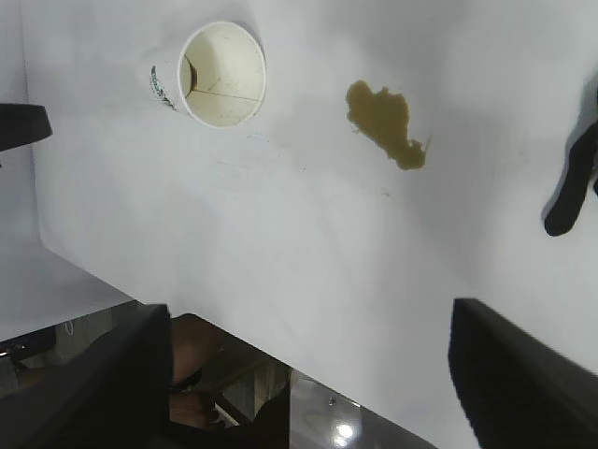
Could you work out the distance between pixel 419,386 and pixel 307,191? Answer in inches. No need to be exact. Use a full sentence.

In the real scene, pixel 419,386 and pixel 307,191 are separated by 7 inches, point to point.

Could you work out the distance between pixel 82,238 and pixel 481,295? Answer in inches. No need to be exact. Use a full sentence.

In the real scene, pixel 82,238 and pixel 481,295 are separated by 21 inches, point to point.

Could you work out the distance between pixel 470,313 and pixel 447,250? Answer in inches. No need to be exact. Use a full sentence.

In the real scene, pixel 470,313 and pixel 447,250 are separated by 9 inches, point to point.

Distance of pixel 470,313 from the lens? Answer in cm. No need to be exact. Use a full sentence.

Pixel 470,313 has a depth from the camera of 11 centimeters.

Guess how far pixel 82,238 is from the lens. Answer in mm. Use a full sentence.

From the lens, pixel 82,238 is about 646 millimeters away.

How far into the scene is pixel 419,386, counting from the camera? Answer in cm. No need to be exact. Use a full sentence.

In this image, the depth of pixel 419,386 is roughly 35 centimeters.

